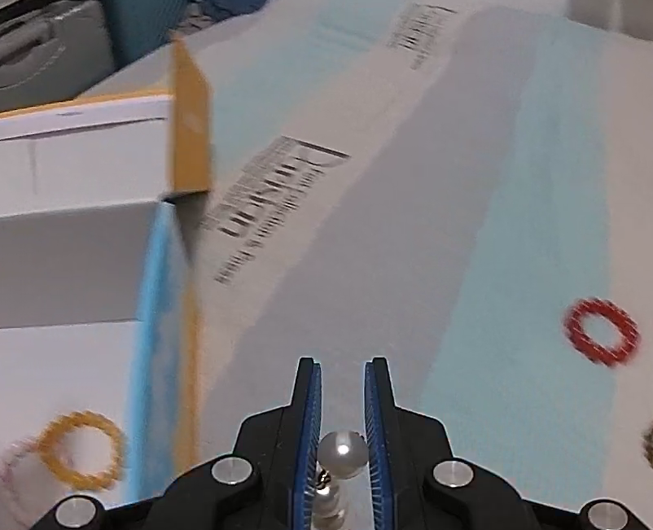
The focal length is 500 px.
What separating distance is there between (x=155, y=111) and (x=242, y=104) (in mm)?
210

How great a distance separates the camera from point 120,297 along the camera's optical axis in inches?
15.26

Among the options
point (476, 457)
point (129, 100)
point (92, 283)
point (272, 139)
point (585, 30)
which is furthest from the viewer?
point (585, 30)

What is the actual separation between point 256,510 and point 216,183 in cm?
52.3

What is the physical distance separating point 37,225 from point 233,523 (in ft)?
1.11

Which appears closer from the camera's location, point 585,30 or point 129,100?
point 129,100

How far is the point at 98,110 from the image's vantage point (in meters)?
0.52

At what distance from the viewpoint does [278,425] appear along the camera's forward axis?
0.305ft

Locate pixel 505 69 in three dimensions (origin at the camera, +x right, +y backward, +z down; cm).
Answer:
(31.0, -79.0, -34.0)

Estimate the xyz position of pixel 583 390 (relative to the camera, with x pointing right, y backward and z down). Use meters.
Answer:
(0.198, -0.345, 0.099)

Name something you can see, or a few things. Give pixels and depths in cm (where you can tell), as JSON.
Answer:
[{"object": "yellow bead bracelet", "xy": [82, 447]}, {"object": "striped sheet", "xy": [497, 211], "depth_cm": 51.6}, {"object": "pearl strand", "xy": [340, 455]}, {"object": "red bracelet", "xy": [601, 333]}]

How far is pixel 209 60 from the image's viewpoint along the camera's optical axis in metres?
0.85

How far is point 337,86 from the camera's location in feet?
2.48

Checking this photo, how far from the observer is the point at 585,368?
0.36 metres

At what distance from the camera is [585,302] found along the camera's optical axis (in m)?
0.41

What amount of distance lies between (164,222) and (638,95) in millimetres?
812

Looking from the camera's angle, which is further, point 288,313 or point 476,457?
point 288,313

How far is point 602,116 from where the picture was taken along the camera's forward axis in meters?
0.68
